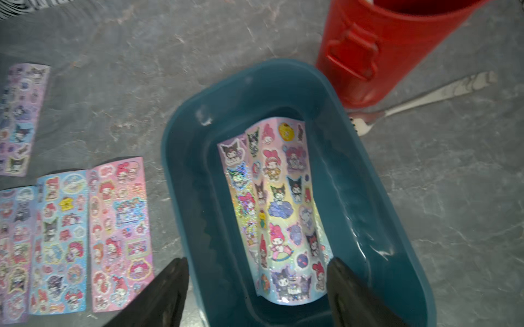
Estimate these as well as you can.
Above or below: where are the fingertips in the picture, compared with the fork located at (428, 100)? Below
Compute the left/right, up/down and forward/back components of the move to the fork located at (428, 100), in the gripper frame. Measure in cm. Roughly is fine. right: 19, up: 6 and forward: 15
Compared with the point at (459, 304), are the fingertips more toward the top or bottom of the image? Top
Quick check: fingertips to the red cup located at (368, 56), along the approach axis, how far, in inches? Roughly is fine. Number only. 4
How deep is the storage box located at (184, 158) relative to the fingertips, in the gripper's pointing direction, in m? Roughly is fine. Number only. 0.11
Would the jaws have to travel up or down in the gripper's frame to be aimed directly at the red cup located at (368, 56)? up
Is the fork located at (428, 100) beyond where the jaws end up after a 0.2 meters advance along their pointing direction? No
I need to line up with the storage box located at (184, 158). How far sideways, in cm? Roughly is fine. left: 8
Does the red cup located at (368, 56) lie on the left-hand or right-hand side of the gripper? right
